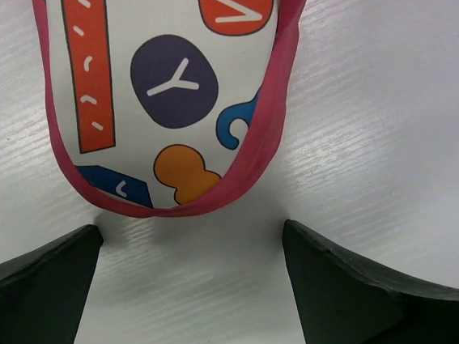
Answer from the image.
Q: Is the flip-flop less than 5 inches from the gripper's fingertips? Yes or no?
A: yes
